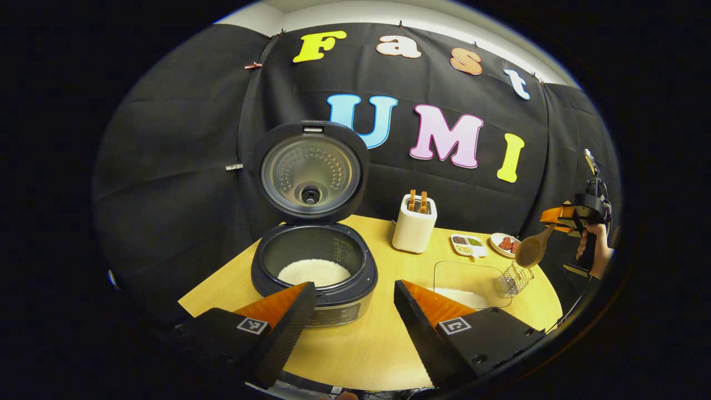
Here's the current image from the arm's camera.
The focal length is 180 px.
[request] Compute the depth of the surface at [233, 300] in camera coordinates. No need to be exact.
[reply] 29cm.
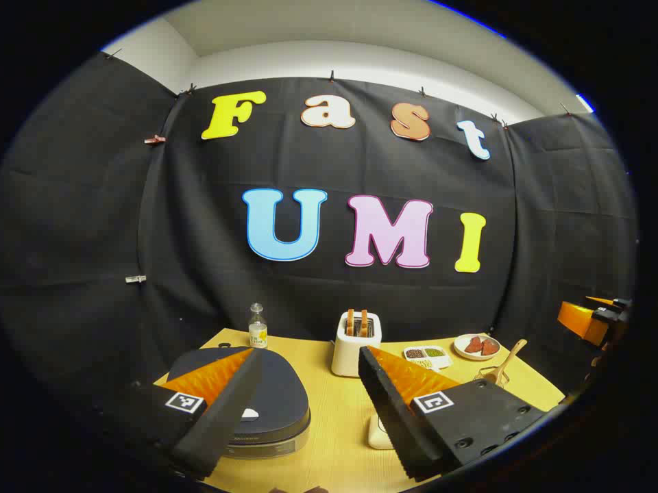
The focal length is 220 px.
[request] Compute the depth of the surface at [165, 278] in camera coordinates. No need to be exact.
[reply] 75cm.
